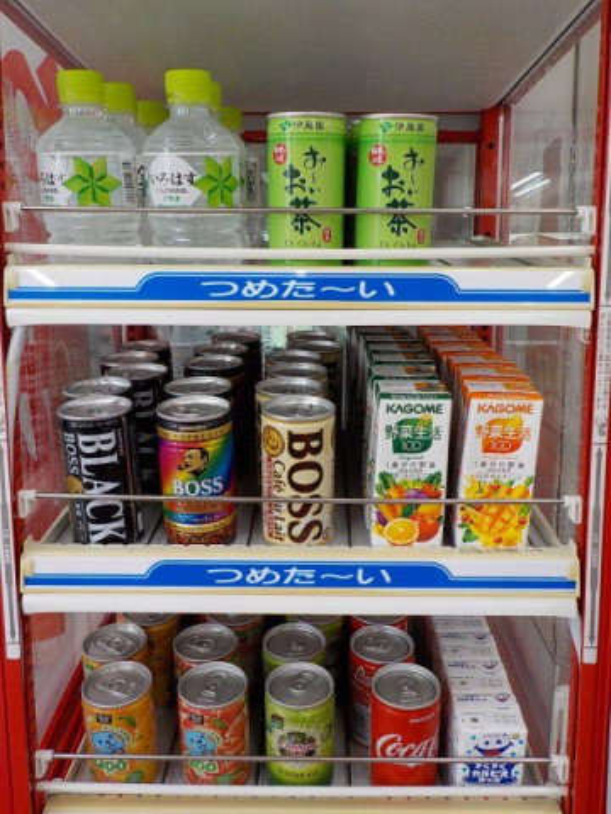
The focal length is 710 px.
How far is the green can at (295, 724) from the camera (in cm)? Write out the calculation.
Opposite edges: (300, 662), (300, 785)
Actual span ≈ 9.8 cm
Span in pixels = 785 - 662 = 123 px
Distance from the camera = focal length * actual span / span in pixels = 710 * 9.8 / 123 = 56.6 cm
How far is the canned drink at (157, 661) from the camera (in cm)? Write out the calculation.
Opposite edges: (158, 614), (159, 705)
Actual span ≈ 8.6 cm
Span in pixels = sqrt((159 - 158)^2 + (705 - 614)^2) = 91 px
Distance from the camera = focal length * actual span / span in pixels = 710 * 8.6 / 91 = 67.1 cm
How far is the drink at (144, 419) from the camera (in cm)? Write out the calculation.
Opposite edges: (119, 364), (158, 492)
Actual span ≈ 11.8 cm
Span in pixels = sqrt((158 - 119)^2 + (492 - 364)^2) = 134 px
Distance from the camera = focal length * actual span / span in pixels = 710 * 11.8 / 134 = 62.5 cm
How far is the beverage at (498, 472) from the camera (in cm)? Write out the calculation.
Opposite edges: (501, 377), (495, 548)
Actual span ≈ 12.5 cm
Span in pixels = sqrt((501 - 495)^2 + (548 - 377)^2) = 171 px
Distance from the camera = focal length * actual span / span in pixels = 710 * 12.5 / 171 = 51.9 cm
